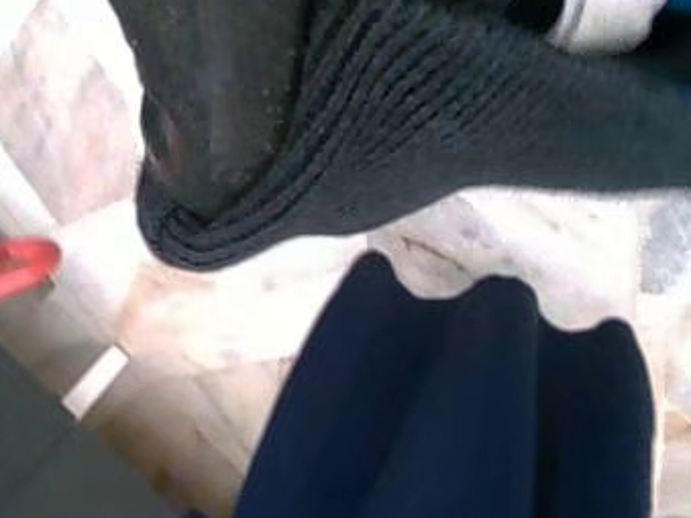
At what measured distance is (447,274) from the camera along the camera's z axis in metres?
1.001

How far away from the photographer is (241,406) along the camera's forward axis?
124.8 cm

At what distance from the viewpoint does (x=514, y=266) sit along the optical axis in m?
0.964

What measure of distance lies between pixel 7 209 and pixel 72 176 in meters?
0.158

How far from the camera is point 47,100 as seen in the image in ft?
3.468

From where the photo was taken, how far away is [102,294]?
1.221 m

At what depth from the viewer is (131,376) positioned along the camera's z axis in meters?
1.300

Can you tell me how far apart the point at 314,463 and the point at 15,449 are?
1.882 ft

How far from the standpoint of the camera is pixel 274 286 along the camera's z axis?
109.9cm

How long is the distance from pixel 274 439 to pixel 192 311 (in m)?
0.622

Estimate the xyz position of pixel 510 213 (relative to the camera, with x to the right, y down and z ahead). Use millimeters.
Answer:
(180, -52, 936)

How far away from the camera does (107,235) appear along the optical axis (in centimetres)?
115.2

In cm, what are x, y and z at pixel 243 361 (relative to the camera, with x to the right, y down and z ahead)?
(-15.1, 15.0, 119.4)

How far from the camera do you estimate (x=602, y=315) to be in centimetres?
95.8

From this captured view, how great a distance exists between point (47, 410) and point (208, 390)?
11.25 inches

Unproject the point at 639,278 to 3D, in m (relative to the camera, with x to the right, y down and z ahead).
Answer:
(0.315, 0.021, 0.927)
